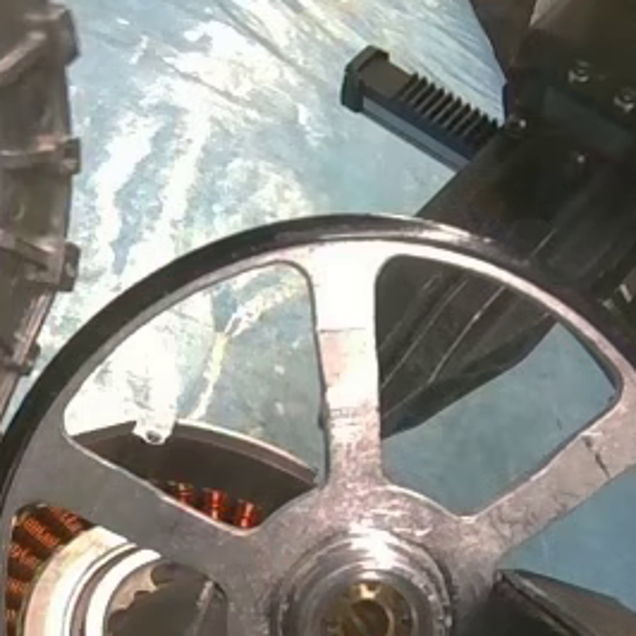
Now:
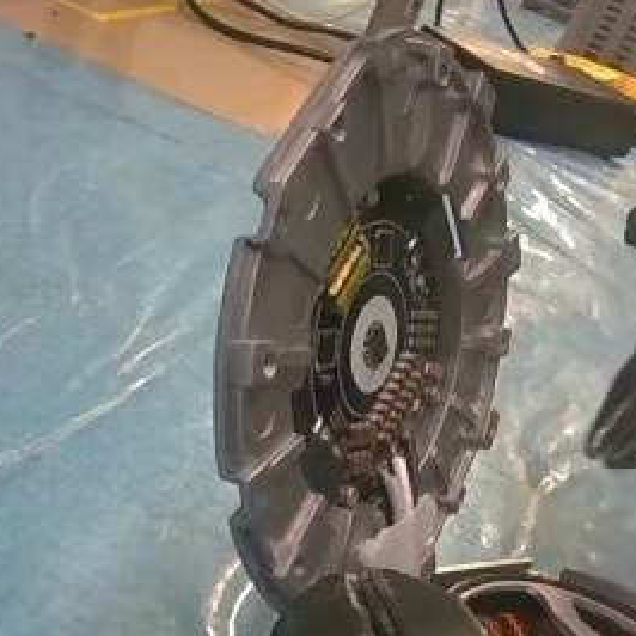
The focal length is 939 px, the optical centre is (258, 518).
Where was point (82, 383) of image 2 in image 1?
out of view
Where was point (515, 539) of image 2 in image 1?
[195, 395]
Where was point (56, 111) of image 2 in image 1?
out of view
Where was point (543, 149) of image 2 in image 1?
out of view
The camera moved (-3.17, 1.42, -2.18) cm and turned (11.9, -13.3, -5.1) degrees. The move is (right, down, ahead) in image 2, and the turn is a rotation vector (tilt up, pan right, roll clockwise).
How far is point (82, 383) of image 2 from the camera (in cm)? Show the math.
Same point in image 1: out of view, so can't triangulate
Depth ≈ 26.4 cm
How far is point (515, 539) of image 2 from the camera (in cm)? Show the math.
Same point in image 1: (195, 395)
Lens distortion: small
Without the rotation = (195, 395) rotated by (-11.9, 13.3, 5.1) degrees = (417, 596)
Disparity in x = 417 - 515 = -98 px
Pixels from centre = 417 - 258 = 159 px
Depth = (focal length · move right - pixels from centre · move ahead) / disparity = (939 · (-3.17) - 159 · (-2.18)) / (-98) = (-2976.63 - (-346.62)) / (-98) = -2630.01 / (-98) = 26.8 cm
